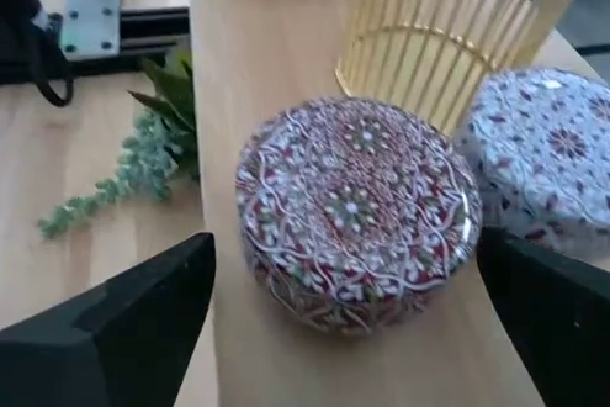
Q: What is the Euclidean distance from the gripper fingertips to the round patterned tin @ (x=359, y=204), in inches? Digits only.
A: 0.8
